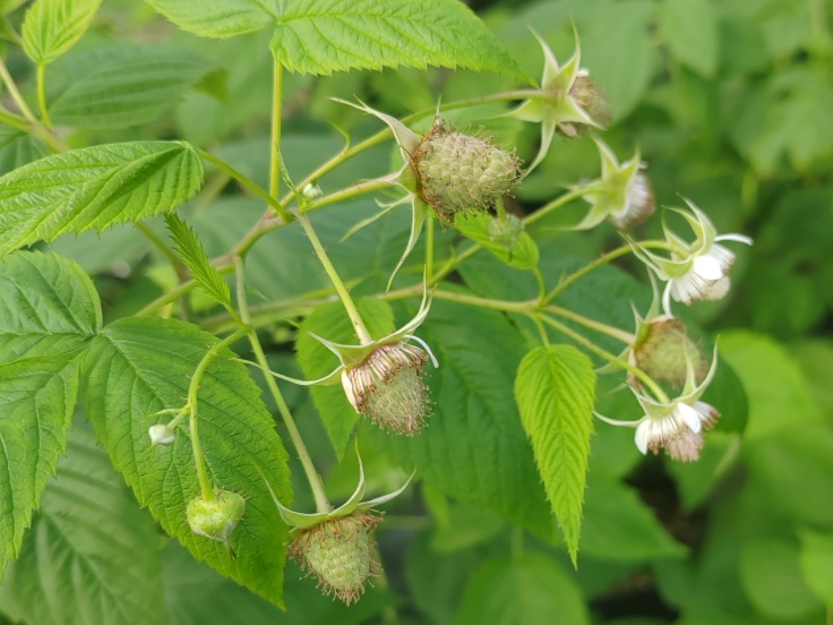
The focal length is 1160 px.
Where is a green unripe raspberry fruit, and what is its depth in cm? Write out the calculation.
Pixel: (463, 172)
Edges: (411, 162), (519, 181)
Apparent size = sqrt((519 - 411)^2 + (181 - 162)^2) = 110 px
Real size ≈ 1.4 cm
Depth = focal length * real size / apparent size = 1160 * 1.4 / 110 = 14.8 cm
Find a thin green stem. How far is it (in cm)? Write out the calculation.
Pixel: (277, 396)
Edges: (235, 260), (324, 510)
Apparent size = sqrt((324 - 235)^2 + (510 - 260)^2) = 265 px
Real size ≈ 3.7 cm
Depth = focal length * real size / apparent size = 1160 * 3.7 / 265 = 16.2 cm
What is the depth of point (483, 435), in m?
0.188
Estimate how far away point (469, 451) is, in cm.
18.7
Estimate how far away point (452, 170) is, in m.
0.152
